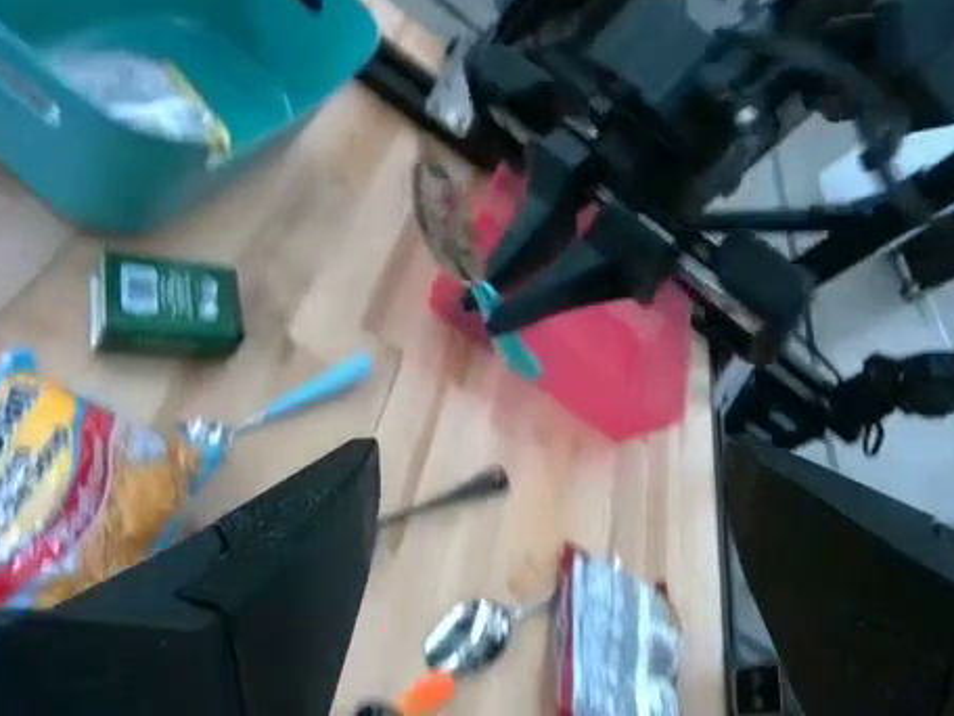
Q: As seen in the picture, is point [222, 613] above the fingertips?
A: No.
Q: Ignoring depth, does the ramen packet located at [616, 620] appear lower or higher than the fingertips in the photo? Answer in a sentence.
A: In the photo, the ramen packet located at [616, 620] appears lower than the fingertips.
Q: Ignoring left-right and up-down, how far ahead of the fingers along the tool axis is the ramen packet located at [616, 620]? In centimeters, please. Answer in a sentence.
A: Only counting the approach direction, the ramen packet located at [616, 620] is forward of the fingertip plane by 29.7 centimeters.
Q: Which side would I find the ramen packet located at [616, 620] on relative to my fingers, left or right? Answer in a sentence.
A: To bring the tool in line with the ramen packet located at [616, 620], nudge it right.
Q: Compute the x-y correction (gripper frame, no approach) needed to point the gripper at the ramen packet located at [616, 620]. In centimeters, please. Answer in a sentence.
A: The alignment correction needed for the ramen packet located at [616, 620] in the gripper frame is 7.8 centimeters right and 30.0 centimeters down.
